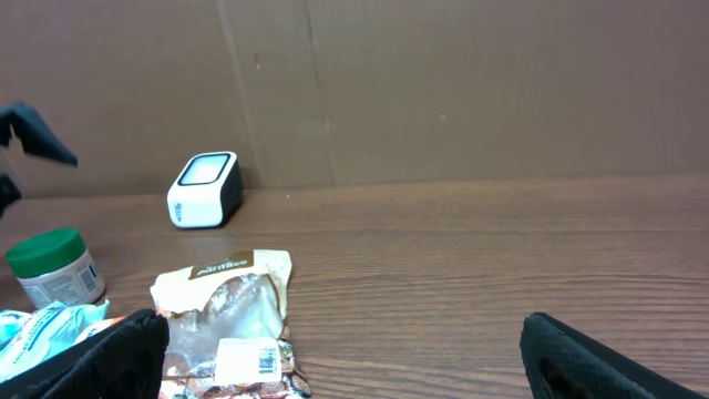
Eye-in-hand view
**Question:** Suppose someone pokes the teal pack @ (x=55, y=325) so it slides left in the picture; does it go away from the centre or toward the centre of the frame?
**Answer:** away from the centre

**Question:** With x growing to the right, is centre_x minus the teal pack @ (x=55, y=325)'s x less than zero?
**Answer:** no

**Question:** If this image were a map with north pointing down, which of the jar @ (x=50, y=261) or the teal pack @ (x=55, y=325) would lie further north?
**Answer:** the teal pack

